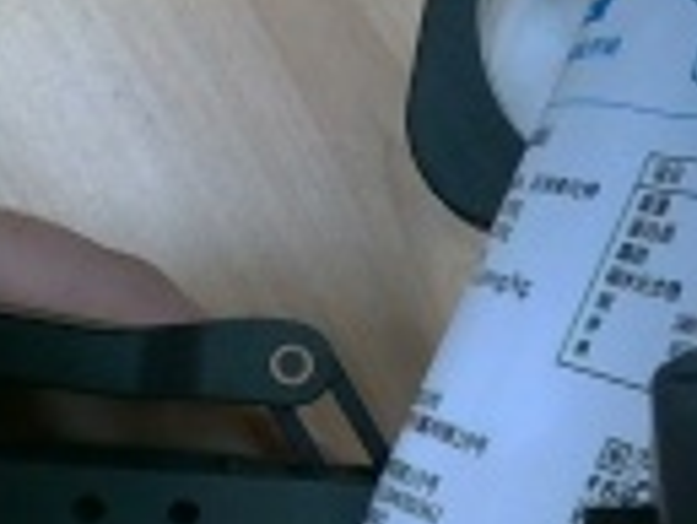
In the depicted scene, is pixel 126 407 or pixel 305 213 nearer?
pixel 126 407

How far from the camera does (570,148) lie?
0.458ft

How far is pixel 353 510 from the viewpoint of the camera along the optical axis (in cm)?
14.3

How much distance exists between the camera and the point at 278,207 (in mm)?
276

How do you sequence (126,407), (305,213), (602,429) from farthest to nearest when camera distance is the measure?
(305,213) → (126,407) → (602,429)

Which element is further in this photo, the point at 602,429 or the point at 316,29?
the point at 316,29

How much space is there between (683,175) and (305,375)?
0.05 metres

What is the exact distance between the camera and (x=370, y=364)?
26.9cm

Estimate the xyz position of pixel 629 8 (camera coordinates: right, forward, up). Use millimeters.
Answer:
(34, 143, 31)

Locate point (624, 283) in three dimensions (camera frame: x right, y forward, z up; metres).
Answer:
(0.030, 0.128, -0.002)

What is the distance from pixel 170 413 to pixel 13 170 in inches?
5.78

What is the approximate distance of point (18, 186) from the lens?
11.30 inches

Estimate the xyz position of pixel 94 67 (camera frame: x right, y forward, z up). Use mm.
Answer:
(-52, 286, 41)

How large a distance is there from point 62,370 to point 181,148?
145 millimetres

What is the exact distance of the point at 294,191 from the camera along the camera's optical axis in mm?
275

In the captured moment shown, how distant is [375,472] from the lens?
147 mm

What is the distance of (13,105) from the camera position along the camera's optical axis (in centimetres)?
28.9

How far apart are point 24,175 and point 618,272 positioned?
0.608ft

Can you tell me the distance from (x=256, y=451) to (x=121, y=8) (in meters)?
0.16

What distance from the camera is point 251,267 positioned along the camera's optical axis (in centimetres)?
27.6

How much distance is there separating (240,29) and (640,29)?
0.506 ft

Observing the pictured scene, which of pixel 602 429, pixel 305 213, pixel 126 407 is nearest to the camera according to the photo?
pixel 602 429
